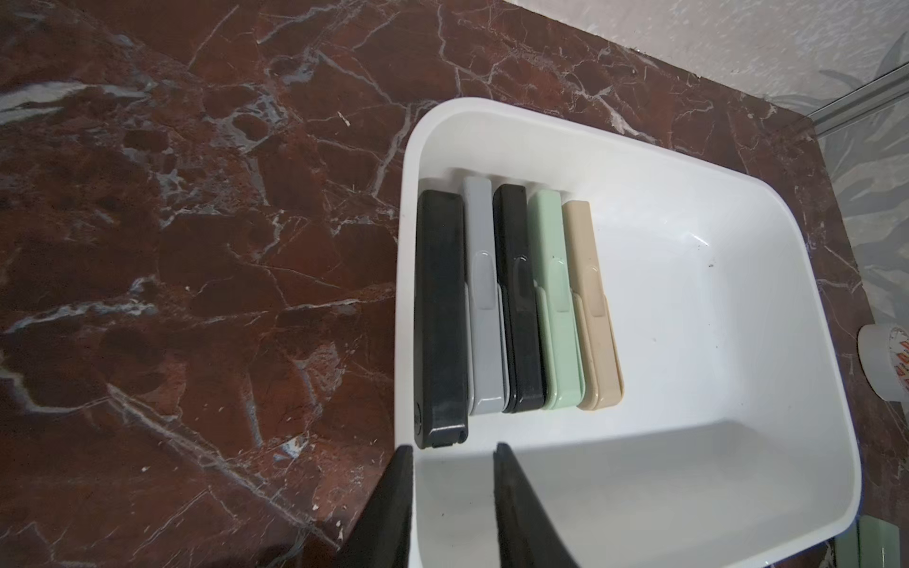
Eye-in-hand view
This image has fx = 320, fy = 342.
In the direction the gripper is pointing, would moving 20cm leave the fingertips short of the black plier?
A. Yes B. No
B
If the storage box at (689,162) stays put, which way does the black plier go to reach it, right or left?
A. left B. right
B
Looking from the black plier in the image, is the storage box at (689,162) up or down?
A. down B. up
B
